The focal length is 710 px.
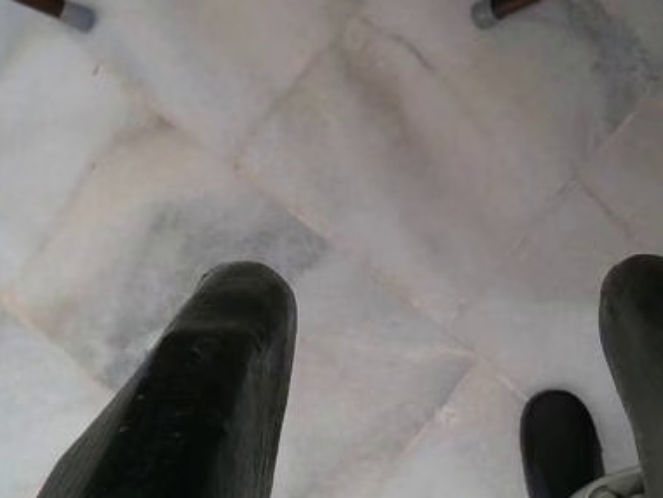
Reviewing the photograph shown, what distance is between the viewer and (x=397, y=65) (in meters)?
0.703

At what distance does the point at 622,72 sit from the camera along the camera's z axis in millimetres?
659

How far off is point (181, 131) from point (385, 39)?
22.5 cm

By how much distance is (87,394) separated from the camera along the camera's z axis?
28.46 inches

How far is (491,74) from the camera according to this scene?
0.684 metres

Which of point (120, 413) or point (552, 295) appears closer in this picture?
point (120, 413)

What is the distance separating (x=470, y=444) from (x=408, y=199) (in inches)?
9.41

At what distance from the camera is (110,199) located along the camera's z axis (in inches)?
29.25

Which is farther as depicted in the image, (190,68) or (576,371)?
(190,68)

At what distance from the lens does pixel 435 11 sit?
70.3 centimetres

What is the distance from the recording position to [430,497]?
0.642 metres

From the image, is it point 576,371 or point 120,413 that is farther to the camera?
point 576,371

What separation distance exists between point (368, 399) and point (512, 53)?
14.32 inches

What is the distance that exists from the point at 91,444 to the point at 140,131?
716 mm

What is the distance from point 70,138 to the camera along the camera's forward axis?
0.761 m

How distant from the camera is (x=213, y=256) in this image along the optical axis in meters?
0.713

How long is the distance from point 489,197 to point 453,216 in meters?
0.040

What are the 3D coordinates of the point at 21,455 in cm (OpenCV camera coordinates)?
(-30.5, 20.5, 72.9)

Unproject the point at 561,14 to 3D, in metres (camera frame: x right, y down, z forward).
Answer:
(0.225, -0.230, 0.678)

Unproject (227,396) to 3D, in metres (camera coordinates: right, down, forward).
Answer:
(-0.010, 0.014, 0.067)

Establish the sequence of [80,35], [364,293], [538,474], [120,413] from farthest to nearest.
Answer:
1. [80,35]
2. [364,293]
3. [538,474]
4. [120,413]

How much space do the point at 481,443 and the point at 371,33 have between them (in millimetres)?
413

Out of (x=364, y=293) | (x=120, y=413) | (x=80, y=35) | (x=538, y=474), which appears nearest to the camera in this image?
(x=120, y=413)
